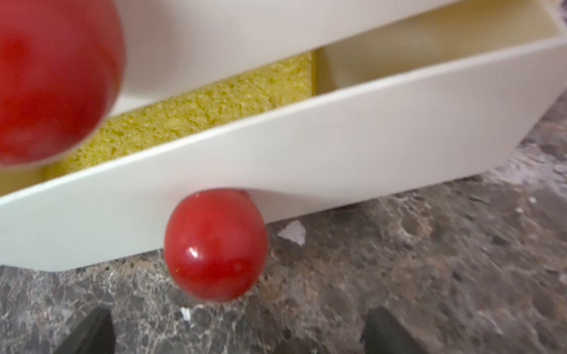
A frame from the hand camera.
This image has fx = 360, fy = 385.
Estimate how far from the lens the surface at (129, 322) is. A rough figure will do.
Approx. 15 cm

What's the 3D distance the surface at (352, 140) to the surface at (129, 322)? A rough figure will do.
Approx. 12 cm

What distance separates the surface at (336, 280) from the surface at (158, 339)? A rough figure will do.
Approx. 7 cm

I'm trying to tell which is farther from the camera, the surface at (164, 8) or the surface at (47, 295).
The surface at (47, 295)

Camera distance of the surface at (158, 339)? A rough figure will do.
Approx. 15 cm

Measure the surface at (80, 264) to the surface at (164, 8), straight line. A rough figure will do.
Approx. 12 cm

